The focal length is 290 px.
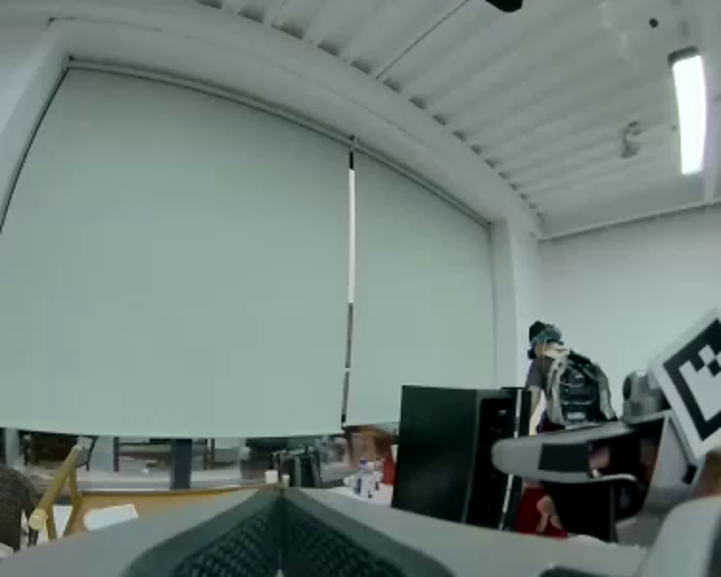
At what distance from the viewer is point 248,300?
4.200ft

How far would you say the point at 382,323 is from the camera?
1.832 metres

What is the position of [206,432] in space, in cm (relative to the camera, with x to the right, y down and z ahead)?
(-64.1, 61.2, 101.0)

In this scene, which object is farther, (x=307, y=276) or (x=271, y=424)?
(x=307, y=276)

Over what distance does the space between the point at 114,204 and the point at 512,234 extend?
11.121 feet

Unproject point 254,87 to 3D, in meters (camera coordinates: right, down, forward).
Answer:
(-0.540, -1.210, 1.507)

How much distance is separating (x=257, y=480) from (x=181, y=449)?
1.894 ft

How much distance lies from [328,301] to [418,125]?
1530mm

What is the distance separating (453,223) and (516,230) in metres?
1.035

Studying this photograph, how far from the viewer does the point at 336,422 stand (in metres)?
1.464

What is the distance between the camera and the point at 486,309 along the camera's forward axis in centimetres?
282.5

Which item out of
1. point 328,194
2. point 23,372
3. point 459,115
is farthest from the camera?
point 459,115

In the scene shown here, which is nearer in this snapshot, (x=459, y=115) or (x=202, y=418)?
(x=202, y=418)

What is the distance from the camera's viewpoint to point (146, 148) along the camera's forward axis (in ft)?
3.616

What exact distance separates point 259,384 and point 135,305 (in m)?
0.664

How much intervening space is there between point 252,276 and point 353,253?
2.220 ft

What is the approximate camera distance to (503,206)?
2955 millimetres

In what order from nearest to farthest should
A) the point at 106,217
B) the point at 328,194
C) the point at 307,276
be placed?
the point at 106,217, the point at 307,276, the point at 328,194

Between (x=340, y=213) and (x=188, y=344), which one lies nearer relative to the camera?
(x=188, y=344)

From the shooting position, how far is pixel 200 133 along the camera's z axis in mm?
1301

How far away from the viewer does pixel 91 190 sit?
0.902 m

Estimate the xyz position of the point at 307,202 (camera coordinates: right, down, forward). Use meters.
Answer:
(-0.282, -0.496, 1.638)

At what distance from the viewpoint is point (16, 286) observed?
62.7cm
